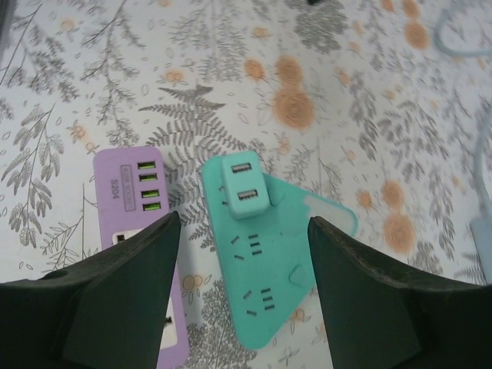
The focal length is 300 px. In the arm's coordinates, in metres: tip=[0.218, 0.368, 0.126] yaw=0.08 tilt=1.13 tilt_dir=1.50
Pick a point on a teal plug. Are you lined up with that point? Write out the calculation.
Teal plug: at (244, 186)
Spot straight below the gripper: (201, 236)
Offset right in the picture: about 0.012 m
Offset up in the picture: about 0.027 m
Picture right, in the arm's axes = (cos(yaw), sin(yaw)) = (cos(0.08), sin(0.08)) = (0.997, 0.080)
Picture up, in the arm's axes = (-sin(yaw), cos(yaw)) = (-0.080, 0.997)
Move = offset right * picture right + offset up * picture up = 0.012 * (0.997, 0.080) + 0.027 * (-0.080, 0.997) = (0.010, 0.028) m
New position = tip + move = (0.218, 0.368) + (0.010, 0.028) = (0.228, 0.396) m
Distance to move = sqrt(0.010^2 + 0.028^2) = 0.030 m
Lined up (within 0.02 m)? 0.030 >= 0.02, so no
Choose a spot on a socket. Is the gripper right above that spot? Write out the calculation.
Socket: at (262, 246)
Spot straight below the gripper: (201, 236)
Offset right in the picture: about 0.041 m
Offset up in the picture: about -0.009 m
Picture right, in the arm's axes = (cos(yaw), sin(yaw)) = (cos(0.08), sin(0.08)) = (0.997, 0.080)
Picture up, in the arm's axes = (-sin(yaw), cos(yaw)) = (-0.080, 0.997)
Move = offset right * picture right + offset up * picture up = 0.041 * (0.997, 0.080) + (-0.009) * (-0.080, 0.997) = (0.042, -0.006) m
New position = tip + move = (0.218, 0.368) + (0.042, -0.006) = (0.260, 0.362) m
Distance to move = sqrt(0.042^2 + (-0.006)^2) = 0.042 m
Lined up (within 0.02 m)? 0.042 >= 0.02, so no
